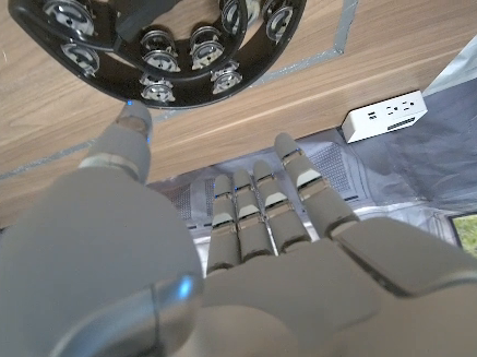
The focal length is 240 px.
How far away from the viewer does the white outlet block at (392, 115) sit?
50.8 cm
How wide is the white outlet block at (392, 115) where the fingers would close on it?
6.5 cm
